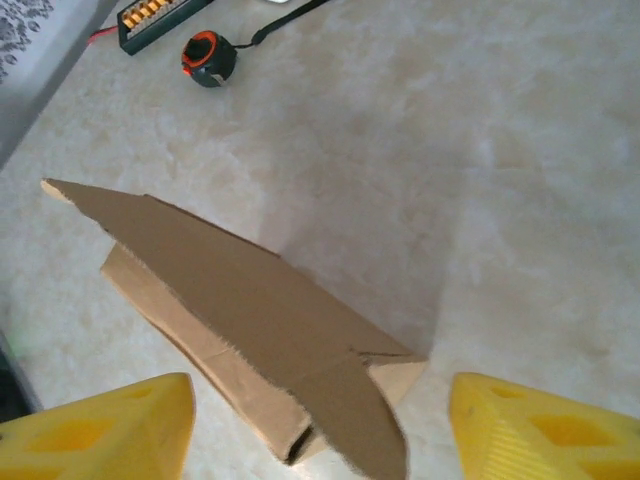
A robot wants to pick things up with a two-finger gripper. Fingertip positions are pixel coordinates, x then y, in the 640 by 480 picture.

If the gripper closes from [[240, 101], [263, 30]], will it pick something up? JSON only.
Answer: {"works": false, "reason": "misses"}

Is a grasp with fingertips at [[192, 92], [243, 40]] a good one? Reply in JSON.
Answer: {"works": true}

